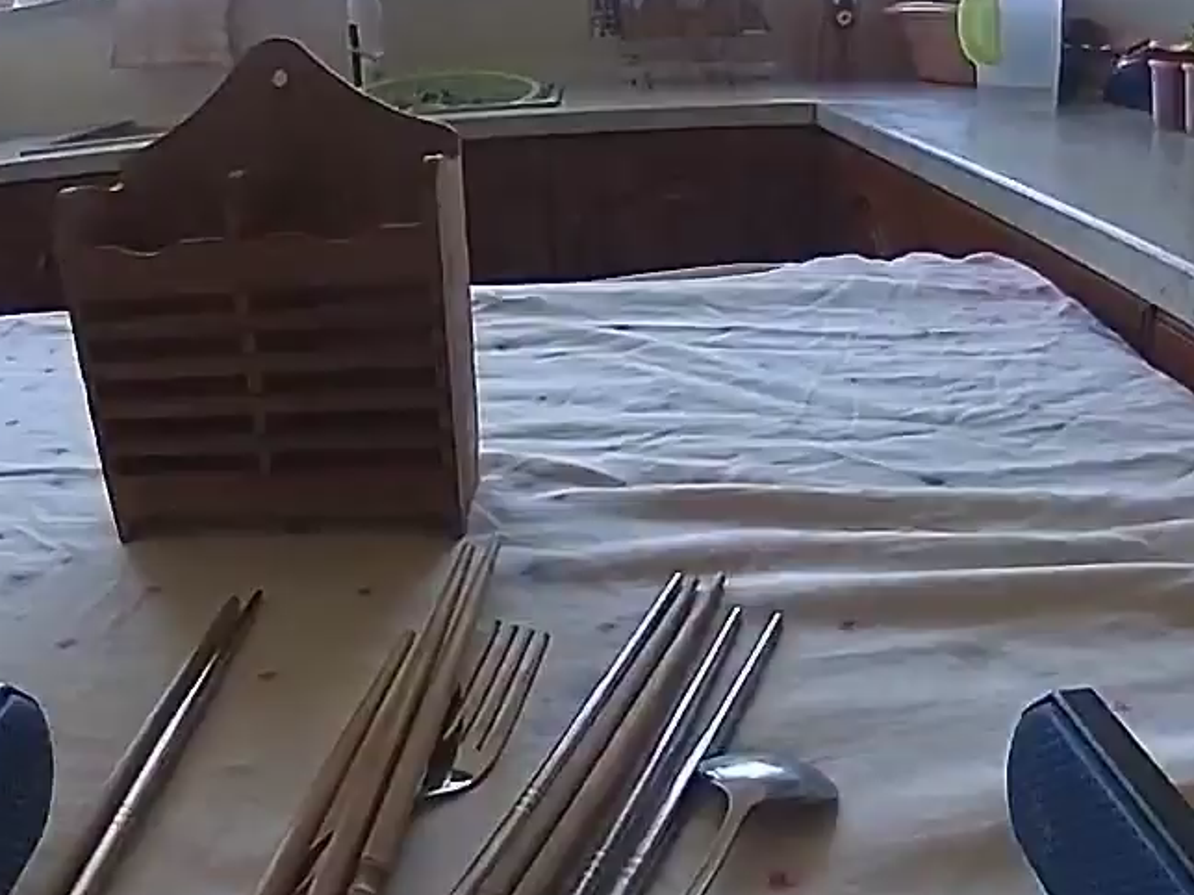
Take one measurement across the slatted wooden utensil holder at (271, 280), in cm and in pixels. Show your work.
Physical size: about 19.2 cm
Edge pixels: (248, 50), (275, 529)
Apparent size = sqrt((275 - 248)^2 + (529 - 50)^2) = 480 px
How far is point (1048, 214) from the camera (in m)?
0.703
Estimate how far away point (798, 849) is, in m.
0.243
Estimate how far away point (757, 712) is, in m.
0.301
